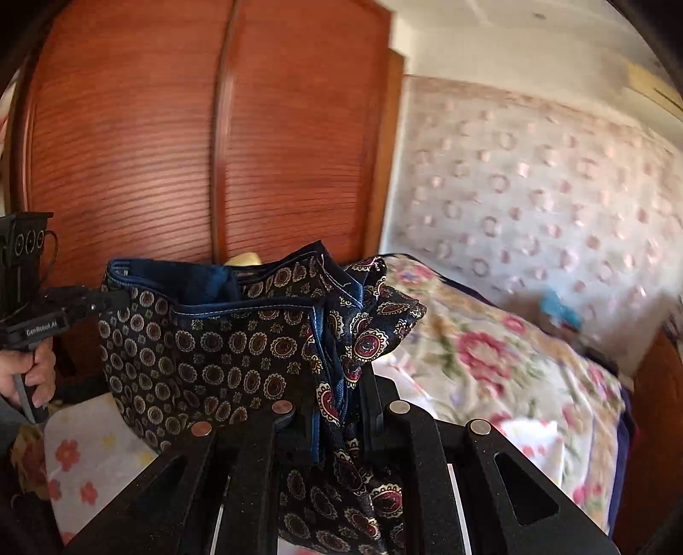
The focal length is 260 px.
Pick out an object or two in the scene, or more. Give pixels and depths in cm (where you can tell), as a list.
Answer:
- red-brown wardrobe (170, 149): 56.4 cm
- folded floral quilt (490, 363)

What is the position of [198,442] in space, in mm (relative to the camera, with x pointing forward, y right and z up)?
(61, -42, -44)

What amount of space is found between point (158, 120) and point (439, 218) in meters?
1.856

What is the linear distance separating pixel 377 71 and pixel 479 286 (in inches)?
61.14

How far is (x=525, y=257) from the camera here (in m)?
1.504

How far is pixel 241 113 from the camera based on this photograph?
64.4cm

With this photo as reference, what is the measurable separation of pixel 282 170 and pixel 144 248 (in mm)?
545

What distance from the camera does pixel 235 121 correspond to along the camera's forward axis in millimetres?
647

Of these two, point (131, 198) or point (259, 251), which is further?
point (259, 251)

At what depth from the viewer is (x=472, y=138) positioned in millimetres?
1509

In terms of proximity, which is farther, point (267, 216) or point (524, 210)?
point (524, 210)

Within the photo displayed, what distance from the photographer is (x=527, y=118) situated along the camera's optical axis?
3.871 ft

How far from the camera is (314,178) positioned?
1.002 metres

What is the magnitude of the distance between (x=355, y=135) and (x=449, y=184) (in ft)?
3.346

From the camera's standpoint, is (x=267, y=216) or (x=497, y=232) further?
(x=497, y=232)

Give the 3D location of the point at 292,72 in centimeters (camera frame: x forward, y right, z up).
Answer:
(66.5, -17.1, 73.4)

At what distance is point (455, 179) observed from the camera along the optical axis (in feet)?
5.585

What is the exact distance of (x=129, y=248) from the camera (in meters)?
0.607
